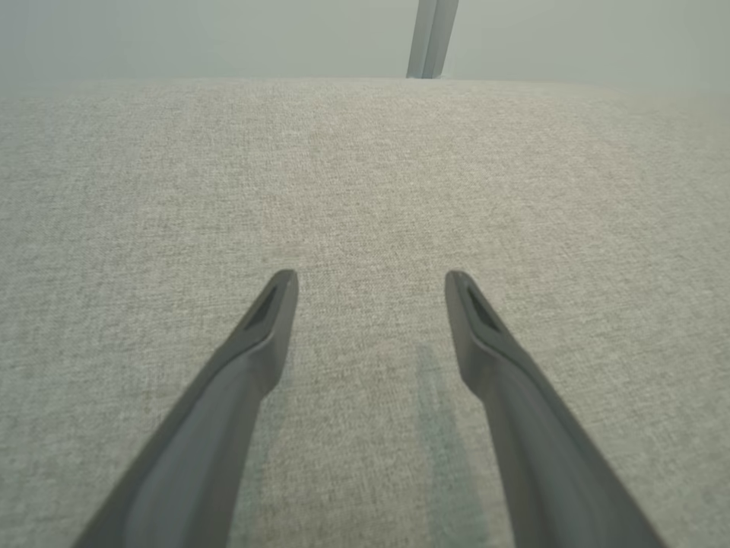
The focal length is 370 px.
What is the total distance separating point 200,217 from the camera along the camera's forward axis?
150 millimetres

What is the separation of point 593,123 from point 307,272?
0.755 feet

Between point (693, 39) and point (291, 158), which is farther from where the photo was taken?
point (693, 39)

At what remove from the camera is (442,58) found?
1.803ft

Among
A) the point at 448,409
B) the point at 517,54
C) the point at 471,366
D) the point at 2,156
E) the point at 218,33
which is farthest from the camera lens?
the point at 517,54

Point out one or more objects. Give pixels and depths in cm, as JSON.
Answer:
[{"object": "metal post", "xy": [431, 38], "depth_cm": 52.2}]

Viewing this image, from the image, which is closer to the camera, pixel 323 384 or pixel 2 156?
pixel 323 384

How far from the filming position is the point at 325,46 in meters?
0.478

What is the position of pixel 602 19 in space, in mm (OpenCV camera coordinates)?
(389, -416, 579)

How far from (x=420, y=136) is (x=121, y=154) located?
15.5 cm

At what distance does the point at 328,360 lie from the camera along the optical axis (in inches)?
4.63

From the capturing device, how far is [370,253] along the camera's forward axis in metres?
0.147

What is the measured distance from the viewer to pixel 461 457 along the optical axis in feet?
0.343

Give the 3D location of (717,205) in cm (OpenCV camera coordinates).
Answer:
(20.0, -3.9, 20.3)

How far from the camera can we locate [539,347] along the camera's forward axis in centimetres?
12.9

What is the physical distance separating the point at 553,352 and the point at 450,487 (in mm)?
59

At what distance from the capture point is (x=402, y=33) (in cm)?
49.4

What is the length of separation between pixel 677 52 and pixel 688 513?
90.9 cm
